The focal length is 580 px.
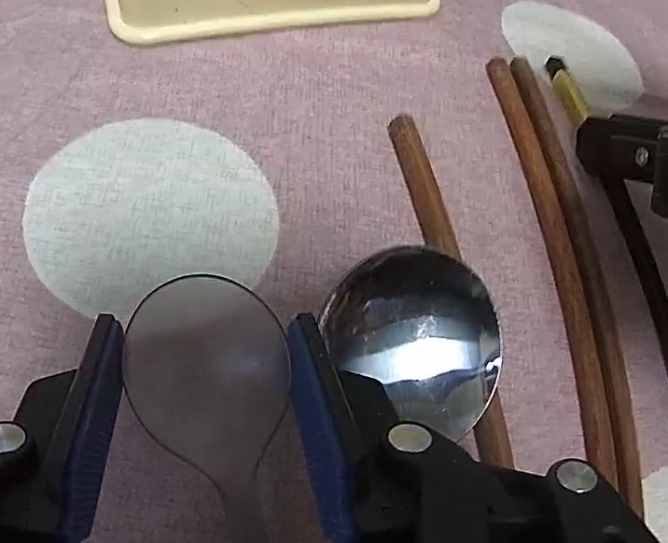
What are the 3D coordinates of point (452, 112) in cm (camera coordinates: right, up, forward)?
(4.2, 5.2, 18.9)

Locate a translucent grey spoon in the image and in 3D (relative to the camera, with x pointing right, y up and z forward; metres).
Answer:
(207, 364), at (-0.025, -0.019, 0.115)

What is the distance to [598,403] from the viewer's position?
143 millimetres

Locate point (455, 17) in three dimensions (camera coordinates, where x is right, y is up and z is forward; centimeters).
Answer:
(5.4, 10.2, 21.9)

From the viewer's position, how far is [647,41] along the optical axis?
0.246m

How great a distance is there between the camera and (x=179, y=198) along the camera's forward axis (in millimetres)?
153

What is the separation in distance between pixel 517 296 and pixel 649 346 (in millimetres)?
51

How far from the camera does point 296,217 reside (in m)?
0.157

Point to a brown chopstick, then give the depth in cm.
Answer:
[426, 196], 16.4 cm

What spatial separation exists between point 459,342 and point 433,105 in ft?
0.322

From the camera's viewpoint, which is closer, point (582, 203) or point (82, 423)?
point (82, 423)

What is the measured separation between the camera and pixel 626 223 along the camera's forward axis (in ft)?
0.588

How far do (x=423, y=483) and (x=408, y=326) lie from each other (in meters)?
0.047

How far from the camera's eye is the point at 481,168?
0.179 metres

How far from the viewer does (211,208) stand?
0.503 feet

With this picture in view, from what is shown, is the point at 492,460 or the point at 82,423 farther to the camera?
the point at 492,460

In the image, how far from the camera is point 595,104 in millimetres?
209

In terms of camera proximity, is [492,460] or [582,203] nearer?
[492,460]

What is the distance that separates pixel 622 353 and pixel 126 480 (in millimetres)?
139
